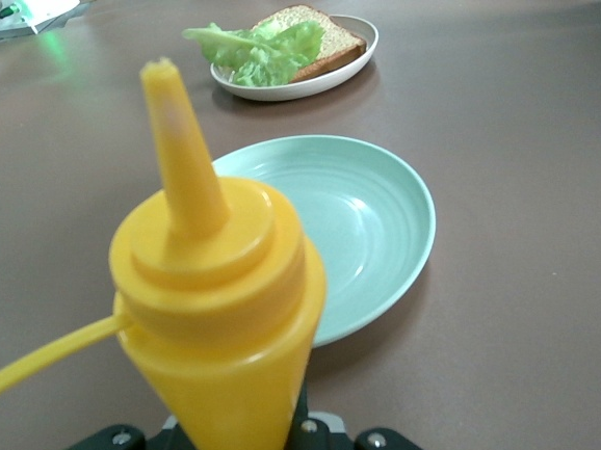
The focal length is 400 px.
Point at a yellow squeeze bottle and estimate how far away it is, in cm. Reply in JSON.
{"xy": [217, 270], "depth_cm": 6.3}
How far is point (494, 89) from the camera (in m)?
0.374
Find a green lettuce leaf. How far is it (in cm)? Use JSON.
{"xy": [263, 56], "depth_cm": 43.9}
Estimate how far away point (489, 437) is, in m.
0.182
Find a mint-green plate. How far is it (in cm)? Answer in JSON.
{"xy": [363, 205], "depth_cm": 29.4}
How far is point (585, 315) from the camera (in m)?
0.212
